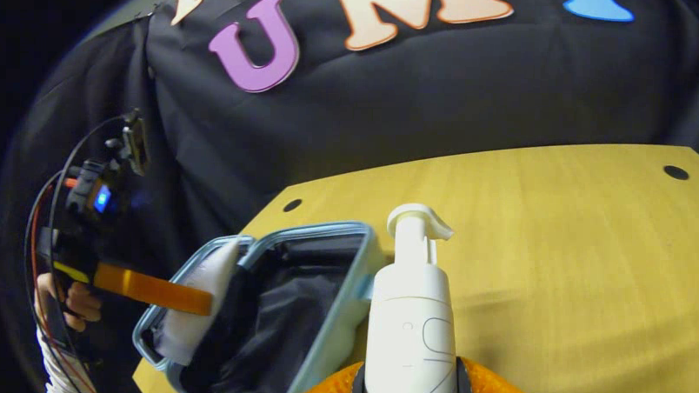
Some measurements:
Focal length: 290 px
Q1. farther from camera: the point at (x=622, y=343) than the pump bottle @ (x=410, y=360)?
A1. Yep

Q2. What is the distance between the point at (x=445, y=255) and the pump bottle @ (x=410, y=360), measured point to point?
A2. 27.4 centimeters

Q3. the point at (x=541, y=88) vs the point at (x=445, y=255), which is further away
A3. The point at (x=541, y=88)

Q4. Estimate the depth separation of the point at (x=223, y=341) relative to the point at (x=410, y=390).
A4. 24.8 centimeters

